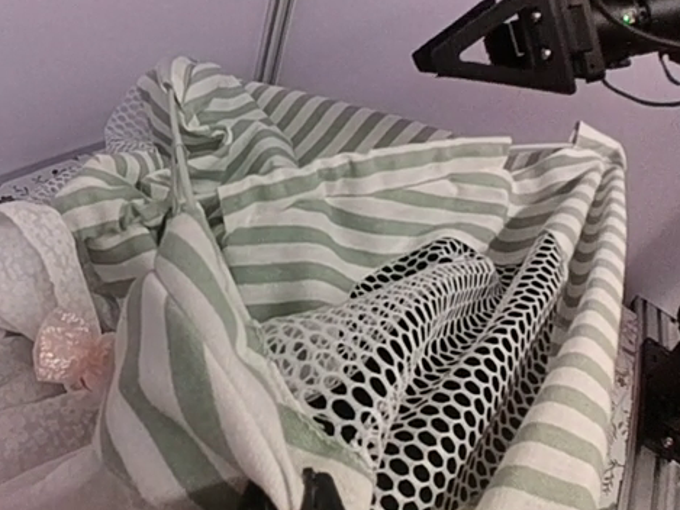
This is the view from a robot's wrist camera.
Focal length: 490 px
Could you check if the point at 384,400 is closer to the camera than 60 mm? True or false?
false
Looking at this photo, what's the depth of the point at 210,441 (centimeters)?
8.8
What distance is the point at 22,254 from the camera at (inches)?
6.1
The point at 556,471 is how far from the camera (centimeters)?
12.5
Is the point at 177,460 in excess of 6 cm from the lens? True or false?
true
